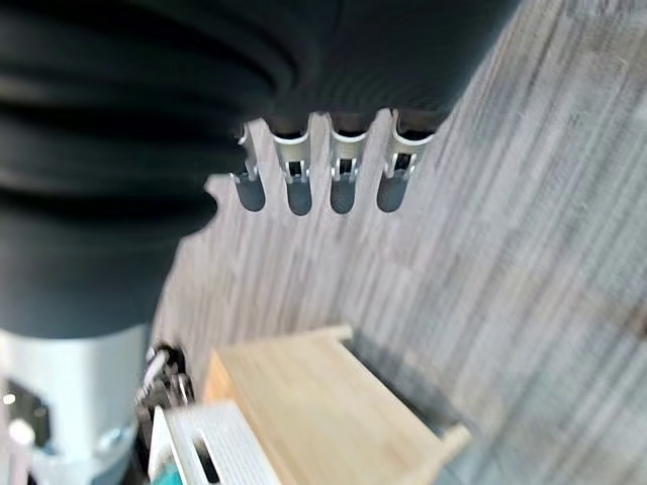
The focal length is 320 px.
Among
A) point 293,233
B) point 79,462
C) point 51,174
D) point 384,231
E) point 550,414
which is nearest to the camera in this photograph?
point 51,174

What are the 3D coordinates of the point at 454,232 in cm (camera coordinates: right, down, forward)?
(30.0, -5.0, 65.2)

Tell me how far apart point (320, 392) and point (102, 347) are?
2.013ft

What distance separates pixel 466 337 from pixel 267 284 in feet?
2.211

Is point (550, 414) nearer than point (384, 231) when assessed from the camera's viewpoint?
Yes

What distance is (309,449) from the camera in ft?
1.672

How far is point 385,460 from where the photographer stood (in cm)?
53.1

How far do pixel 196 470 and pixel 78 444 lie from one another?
1.502ft

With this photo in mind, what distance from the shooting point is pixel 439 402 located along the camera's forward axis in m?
0.691

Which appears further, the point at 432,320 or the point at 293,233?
the point at 293,233

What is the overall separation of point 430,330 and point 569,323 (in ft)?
0.800

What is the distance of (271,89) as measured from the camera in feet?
0.214

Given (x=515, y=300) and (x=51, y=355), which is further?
(x=515, y=300)

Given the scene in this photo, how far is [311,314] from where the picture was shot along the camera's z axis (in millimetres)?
969

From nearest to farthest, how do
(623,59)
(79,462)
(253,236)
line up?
(79,462) < (623,59) < (253,236)

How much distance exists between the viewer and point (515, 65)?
0.557m

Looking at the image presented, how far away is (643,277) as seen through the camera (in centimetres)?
46.0

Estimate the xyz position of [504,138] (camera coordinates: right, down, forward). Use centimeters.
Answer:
(35.5, -21.4, 57.6)

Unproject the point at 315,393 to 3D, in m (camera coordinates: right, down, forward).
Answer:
(0.016, 0.265, 0.620)

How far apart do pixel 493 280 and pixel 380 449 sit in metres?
0.369

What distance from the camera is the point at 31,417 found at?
0.069 metres

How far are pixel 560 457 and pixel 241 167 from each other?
2.436ft

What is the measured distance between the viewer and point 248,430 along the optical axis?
0.524m
